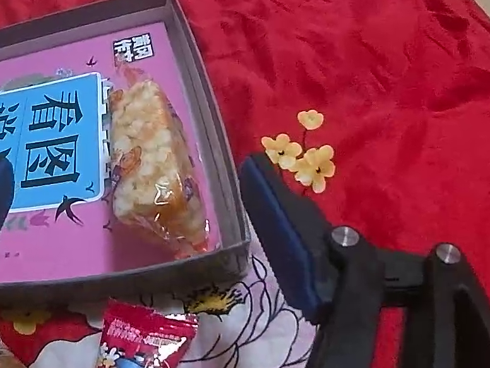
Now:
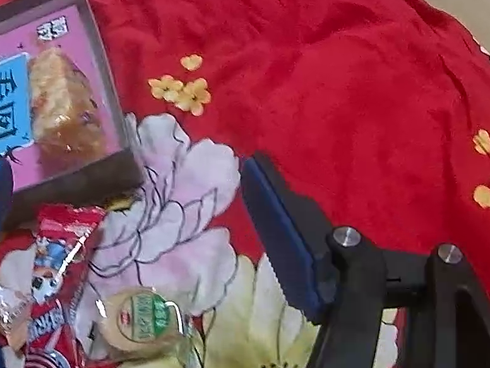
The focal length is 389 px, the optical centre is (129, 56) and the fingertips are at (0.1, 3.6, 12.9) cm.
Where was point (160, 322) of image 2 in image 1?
out of view
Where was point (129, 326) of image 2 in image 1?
out of view
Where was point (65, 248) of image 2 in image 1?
out of view
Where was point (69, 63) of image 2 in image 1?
[168, 106]
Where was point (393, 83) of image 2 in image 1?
out of view
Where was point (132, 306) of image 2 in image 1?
out of view
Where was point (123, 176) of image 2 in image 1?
[226, 271]
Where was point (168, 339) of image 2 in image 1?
out of view
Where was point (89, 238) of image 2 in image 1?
[174, 354]
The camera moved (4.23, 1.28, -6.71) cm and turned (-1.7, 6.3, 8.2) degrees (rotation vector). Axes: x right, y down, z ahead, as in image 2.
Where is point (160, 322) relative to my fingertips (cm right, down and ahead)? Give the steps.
Match in image 1: out of view, so can't triangulate
Depth by eye: about 14.3 cm
Right of the camera: about 1.4 cm
Down from the camera: about 11.8 cm
From the fingertips = (right, down, depth) - fingertips = (1.4, 11.8, 14.3) - (0.1, 3.6, 12.9) = (1.3, 8.2, 1.4) cm
Between the fingers? no
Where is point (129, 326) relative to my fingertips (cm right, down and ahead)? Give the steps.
Match in image 1: out of view, so can't triangulate
Depth by eye: about 14.6 cm
Right of the camera: about 0.0 cm
Down from the camera: about 12.3 cm
From the fingertips = (right, down, depth) - fingertips = (0.0, 12.3, 14.6) - (0.1, 3.6, 12.9) = (-0.1, 8.7, 1.7) cm
Between the fingers? no
